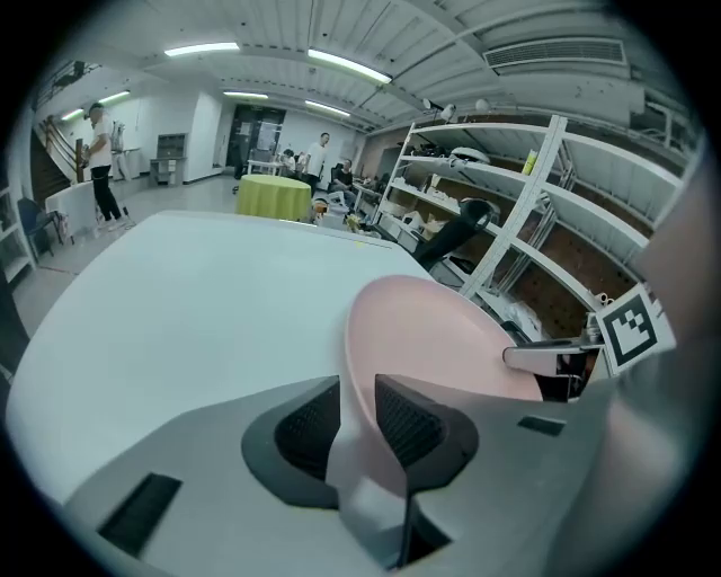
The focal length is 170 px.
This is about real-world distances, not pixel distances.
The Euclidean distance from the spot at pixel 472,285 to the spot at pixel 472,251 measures 87cm.
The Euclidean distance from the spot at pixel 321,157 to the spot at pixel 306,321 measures 392cm.
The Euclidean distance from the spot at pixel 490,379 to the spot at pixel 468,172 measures 198cm.
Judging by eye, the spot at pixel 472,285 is 115cm from the camera.
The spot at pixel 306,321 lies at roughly 16cm from the camera.
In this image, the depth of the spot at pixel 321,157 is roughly 292cm.
